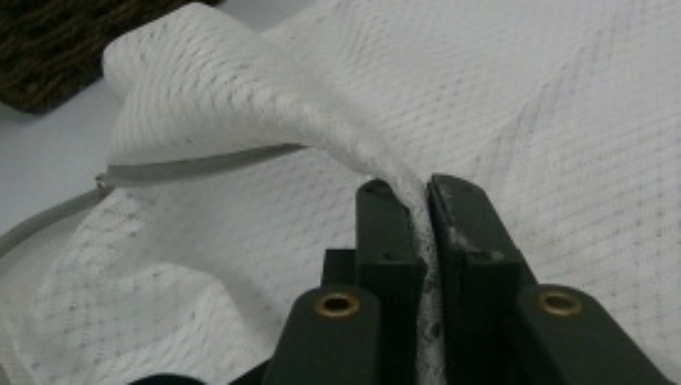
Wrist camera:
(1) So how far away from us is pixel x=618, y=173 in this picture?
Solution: 173 millimetres
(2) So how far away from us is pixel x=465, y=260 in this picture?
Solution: 75 millimetres
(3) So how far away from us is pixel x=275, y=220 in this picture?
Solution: 175 millimetres
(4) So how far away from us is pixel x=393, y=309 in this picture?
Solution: 77 millimetres
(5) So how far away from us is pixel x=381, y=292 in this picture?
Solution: 77 millimetres
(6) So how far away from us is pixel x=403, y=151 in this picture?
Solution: 202 millimetres
